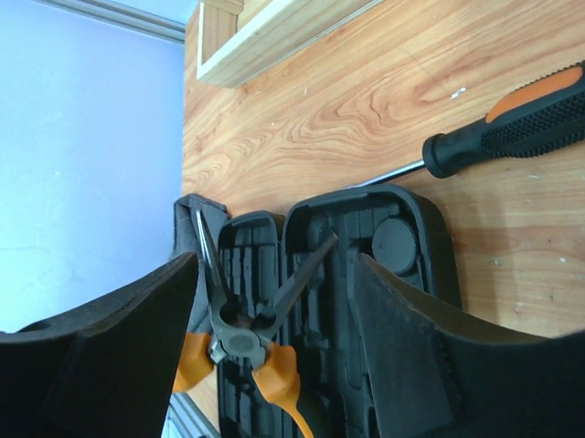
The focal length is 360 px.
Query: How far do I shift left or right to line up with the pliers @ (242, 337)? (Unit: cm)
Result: 1.2 cm left
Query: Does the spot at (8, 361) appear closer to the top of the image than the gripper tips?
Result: no
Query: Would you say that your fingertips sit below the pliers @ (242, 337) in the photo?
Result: no
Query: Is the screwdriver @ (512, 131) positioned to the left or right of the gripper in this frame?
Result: right
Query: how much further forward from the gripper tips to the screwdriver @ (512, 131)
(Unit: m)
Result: about 0.045 m
